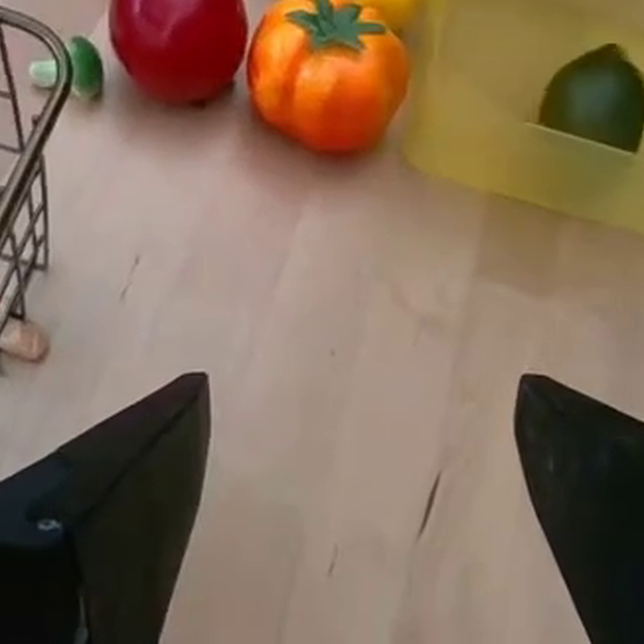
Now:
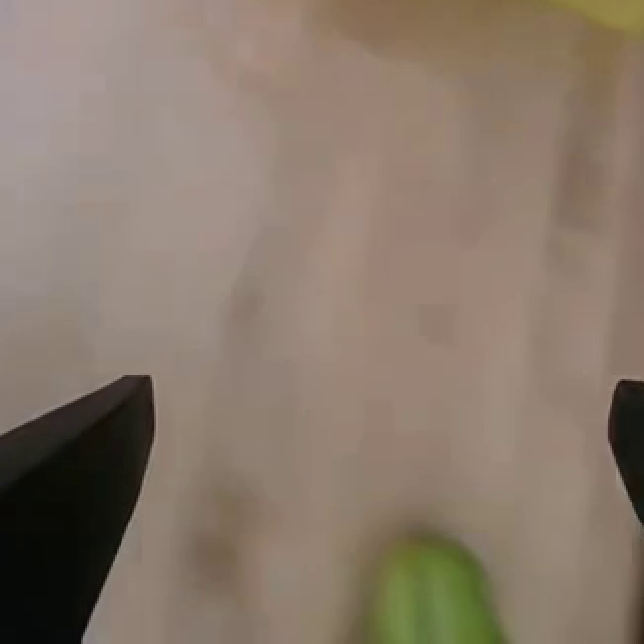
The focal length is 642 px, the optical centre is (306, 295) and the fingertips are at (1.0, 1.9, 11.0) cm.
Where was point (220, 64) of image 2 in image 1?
[406, 314]
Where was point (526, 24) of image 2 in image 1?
out of view
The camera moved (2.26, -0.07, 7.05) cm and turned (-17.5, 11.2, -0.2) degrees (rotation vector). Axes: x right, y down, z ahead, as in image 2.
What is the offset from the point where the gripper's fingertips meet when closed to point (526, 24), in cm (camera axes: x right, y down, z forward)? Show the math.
Match in image 1: out of view, so can't triangulate
Estimated depth ≈ 31.1 cm
Right of the camera ≈ 10.8 cm
Down from the camera ≈ -13.2 cm
Offset = (right, down, depth) − fingertips = (10.8, -13.2, 31.1) − (1.0, 1.9, 11.0) = (9.8, -15.1, 20.1) cm
If I closed now, would that point be between the fingertips? no
